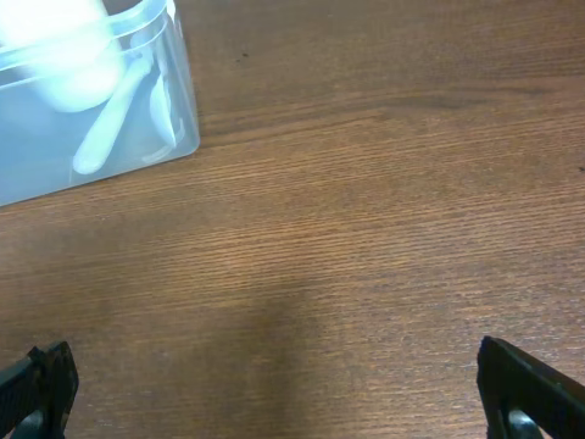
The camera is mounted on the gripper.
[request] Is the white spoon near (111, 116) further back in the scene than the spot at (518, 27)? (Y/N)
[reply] N
